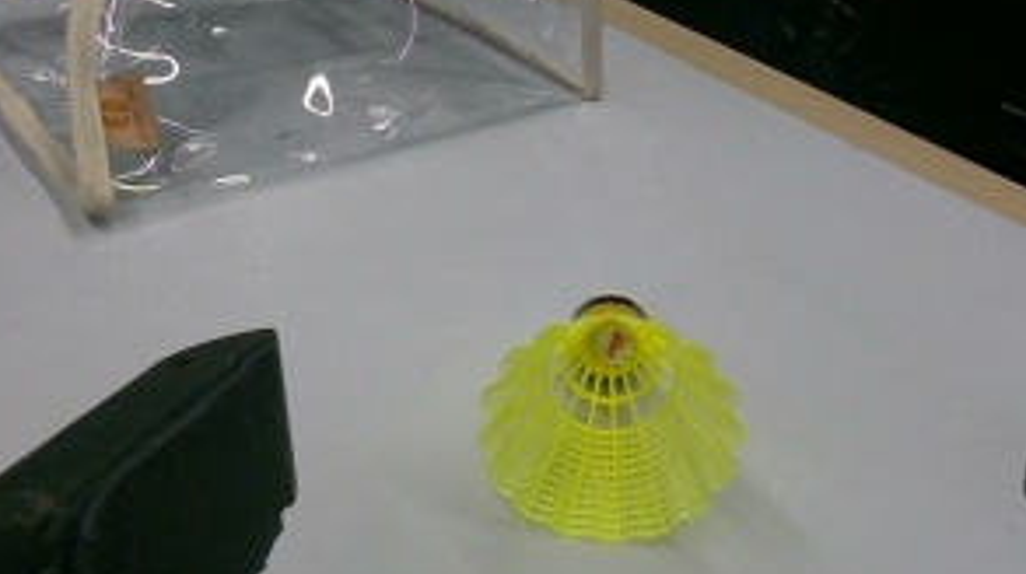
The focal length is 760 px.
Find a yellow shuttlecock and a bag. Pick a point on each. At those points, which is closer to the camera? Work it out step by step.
Yellow shuttlecock: at (614, 432), depth ≈ 22.5 cm
Bag: at (211, 40), depth ≈ 37.4 cm
Depths: 22.5 < 37.4
Closer to the camera: yellow shuttlecock
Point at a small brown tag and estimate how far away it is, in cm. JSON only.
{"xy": [127, 117], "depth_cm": 28.8}
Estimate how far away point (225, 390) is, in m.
0.072
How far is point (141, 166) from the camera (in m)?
0.286
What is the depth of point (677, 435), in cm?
21.8
